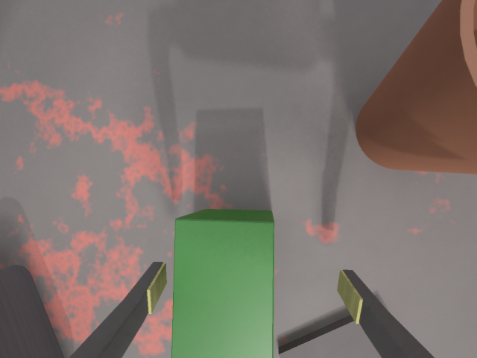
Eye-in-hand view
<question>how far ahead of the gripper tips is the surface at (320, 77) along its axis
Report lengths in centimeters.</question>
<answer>Approximately 6.0 centimeters.</answer>
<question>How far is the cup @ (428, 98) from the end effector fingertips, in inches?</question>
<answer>Approximately 4.4 inches.</answer>
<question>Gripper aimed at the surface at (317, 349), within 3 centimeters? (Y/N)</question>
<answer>N.</answer>
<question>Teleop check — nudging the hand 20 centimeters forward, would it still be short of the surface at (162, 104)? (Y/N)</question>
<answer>N.</answer>
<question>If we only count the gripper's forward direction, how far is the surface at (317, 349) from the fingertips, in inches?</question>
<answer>Approximately 0.2 inches.</answer>
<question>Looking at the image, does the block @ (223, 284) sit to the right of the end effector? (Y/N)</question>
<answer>N.</answer>
